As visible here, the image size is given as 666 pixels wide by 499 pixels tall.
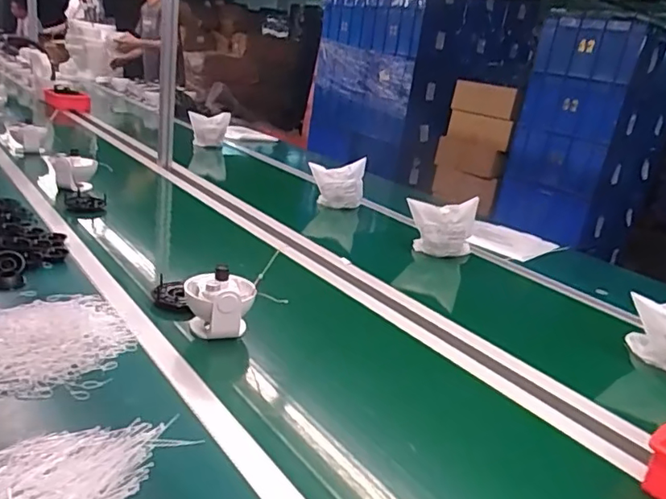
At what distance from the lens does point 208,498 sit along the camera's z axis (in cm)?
60.3

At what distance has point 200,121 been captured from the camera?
2.256 m

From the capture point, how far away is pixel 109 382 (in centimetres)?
76.2

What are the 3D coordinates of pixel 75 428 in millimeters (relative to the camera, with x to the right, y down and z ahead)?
(-307, 214, 663)

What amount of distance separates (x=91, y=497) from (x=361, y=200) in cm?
128.2

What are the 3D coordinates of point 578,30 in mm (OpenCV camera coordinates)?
(1108, -986, 2509)

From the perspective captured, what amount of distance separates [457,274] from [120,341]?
2.781 ft

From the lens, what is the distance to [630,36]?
7.657 ft

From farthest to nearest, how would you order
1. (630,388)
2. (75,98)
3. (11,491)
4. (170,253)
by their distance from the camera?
(75,98) > (170,253) > (630,388) > (11,491)

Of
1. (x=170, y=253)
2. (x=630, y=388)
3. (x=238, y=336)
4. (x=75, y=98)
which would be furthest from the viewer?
(x=75, y=98)

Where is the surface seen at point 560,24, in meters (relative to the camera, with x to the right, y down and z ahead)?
(1.039, -1.026, 2.535)

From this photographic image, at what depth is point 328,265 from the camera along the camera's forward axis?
131.2 cm

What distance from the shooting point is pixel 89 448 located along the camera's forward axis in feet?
2.076

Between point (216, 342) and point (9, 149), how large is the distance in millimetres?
1326

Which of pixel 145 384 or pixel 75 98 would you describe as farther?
pixel 75 98

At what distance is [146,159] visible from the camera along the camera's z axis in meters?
1.904

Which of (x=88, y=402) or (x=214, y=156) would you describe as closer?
(x=88, y=402)

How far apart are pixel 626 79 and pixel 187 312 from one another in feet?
7.379

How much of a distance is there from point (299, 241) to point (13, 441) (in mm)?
885

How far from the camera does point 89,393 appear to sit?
0.738 metres

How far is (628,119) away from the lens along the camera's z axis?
8.356ft

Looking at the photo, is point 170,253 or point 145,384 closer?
point 145,384

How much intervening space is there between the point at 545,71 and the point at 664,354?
2.023 meters
